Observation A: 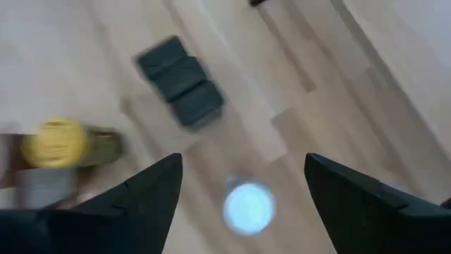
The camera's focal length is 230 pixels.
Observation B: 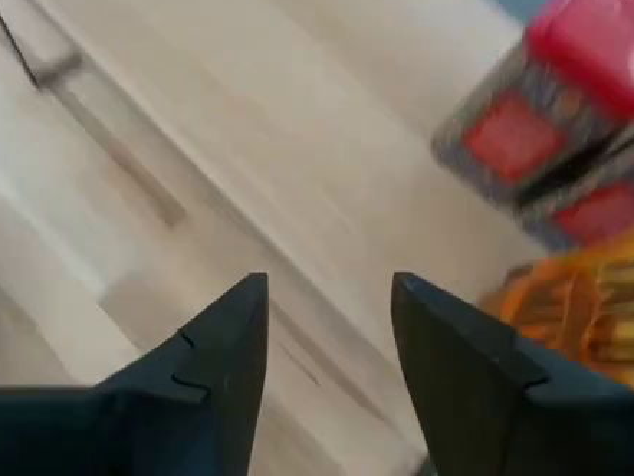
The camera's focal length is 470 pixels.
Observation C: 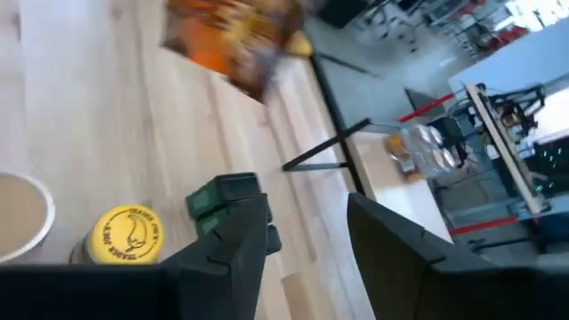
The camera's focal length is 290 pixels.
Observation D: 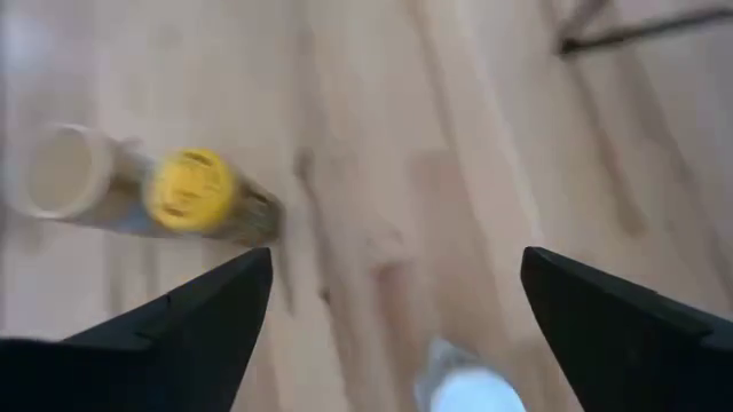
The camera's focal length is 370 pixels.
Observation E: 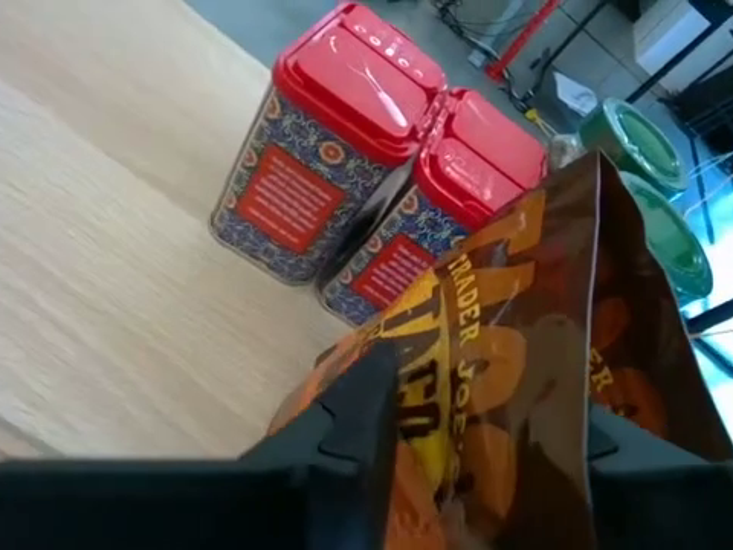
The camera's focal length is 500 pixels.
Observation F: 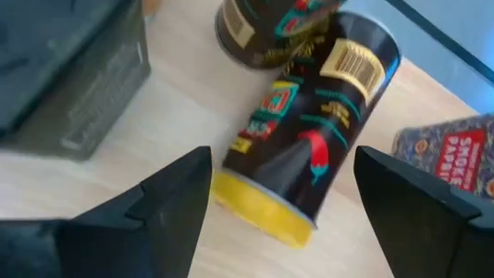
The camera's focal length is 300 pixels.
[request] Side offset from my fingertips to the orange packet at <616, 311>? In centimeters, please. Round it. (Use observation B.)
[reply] right by 8
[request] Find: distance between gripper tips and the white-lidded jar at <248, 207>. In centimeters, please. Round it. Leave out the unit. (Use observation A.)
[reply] 12
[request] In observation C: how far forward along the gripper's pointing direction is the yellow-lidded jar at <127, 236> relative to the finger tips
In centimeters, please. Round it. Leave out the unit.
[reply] 8
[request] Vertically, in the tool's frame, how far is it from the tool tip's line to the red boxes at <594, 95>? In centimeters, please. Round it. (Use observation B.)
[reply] up by 4
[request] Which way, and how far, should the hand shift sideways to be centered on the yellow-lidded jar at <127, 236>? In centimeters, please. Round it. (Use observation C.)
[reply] left by 12
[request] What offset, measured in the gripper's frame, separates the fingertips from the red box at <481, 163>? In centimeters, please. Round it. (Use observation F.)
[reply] right by 9; down by 1; forward by 2
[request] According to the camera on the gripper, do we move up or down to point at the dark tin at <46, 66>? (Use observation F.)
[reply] up
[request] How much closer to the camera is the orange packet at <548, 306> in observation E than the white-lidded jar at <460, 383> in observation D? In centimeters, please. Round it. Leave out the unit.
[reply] 10
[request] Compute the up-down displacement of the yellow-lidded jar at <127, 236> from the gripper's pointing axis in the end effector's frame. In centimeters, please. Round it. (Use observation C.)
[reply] down by 7
